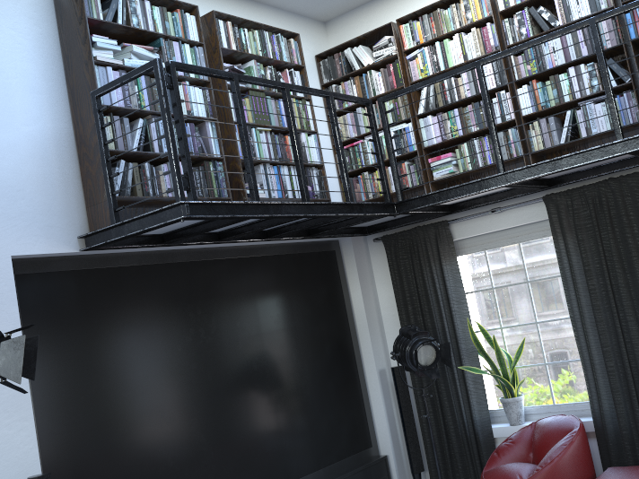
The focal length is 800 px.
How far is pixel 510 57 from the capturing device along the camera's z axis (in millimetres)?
6228

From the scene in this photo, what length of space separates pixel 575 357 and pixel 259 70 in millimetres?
3403

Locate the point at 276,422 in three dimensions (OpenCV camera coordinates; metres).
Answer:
(-0.33, 1.40, 6.12)

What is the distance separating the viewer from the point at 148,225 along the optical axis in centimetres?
454

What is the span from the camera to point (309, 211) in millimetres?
5266

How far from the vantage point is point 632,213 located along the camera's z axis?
19.3 feet

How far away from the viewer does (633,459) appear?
19.4 ft

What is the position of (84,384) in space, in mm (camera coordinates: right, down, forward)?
(-1432, 884, 4858)

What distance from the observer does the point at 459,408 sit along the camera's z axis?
22.2ft

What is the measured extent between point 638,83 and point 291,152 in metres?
2.64

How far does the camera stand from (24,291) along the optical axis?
467 centimetres

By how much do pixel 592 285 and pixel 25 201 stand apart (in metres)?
4.08

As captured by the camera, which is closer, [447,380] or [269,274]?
[269,274]

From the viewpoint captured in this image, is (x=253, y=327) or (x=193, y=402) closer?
(x=193, y=402)

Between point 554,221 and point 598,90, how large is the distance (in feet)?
3.47

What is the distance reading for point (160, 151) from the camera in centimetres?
523

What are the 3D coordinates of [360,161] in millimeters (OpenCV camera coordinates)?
(364, -702, 7097)

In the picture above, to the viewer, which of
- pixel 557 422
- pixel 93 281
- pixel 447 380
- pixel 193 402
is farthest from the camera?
pixel 447 380

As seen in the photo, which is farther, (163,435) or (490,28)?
(490,28)

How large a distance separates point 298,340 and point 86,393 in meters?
2.09

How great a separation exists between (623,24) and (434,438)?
3.67m

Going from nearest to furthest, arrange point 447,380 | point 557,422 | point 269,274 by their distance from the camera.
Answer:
point 557,422
point 269,274
point 447,380

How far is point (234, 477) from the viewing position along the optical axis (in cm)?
567
